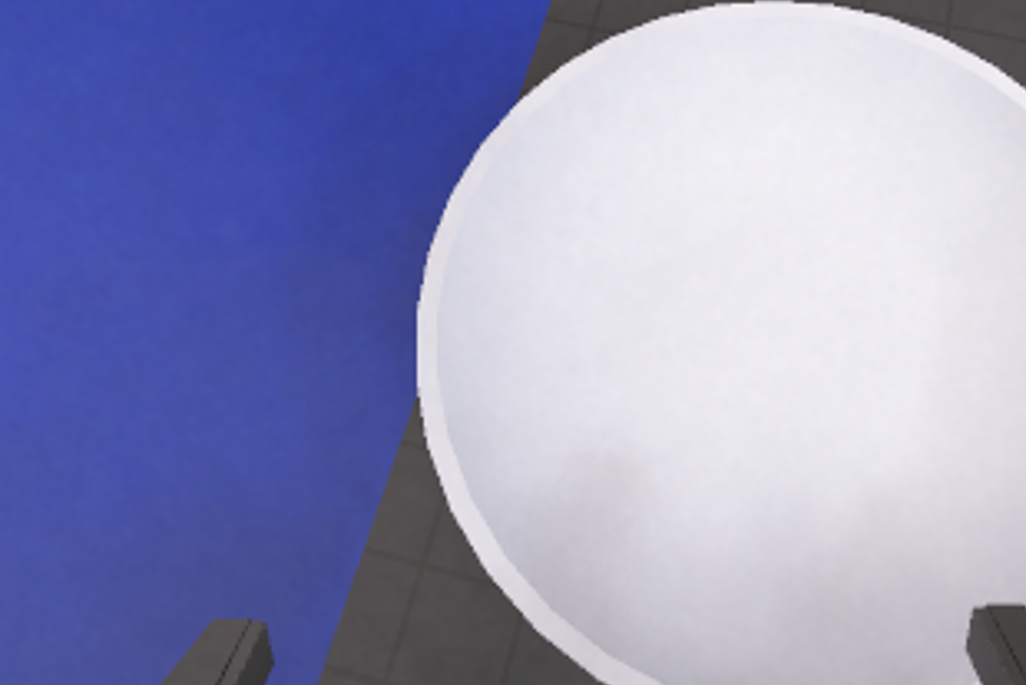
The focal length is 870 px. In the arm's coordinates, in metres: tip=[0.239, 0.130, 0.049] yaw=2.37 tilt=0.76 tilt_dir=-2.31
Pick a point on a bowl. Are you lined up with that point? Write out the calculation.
Bowl: at (795, 368)
Spot straight below the gripper: (627, 622)
Error right in the image ≈ 0.029 m
Error up in the image ≈ 0.039 m
Image right, in the arm's axes = (cos(yaw), sin(yaw)) = (cos(2.37), sin(2.37)) = (-0.717, 0.697)
Image up, in the arm's axes = (-sin(yaw), cos(yaw)) = (-0.697, -0.717)
Move = error right × image right + error up × image up = 0.029 × (-0.717, 0.697) + 0.039 × (-0.697, -0.717) = (-0.048, -0.008) m
Goal = tip + move = (0.239, 0.130) + (-0.048, -0.008) = (0.191, 0.122) m
Length of the move = √((-0.048)² + (-0.008)²) = 0.049 m
Lined up (within 0.02 m)? 0.049 ≥ 0.02, so no
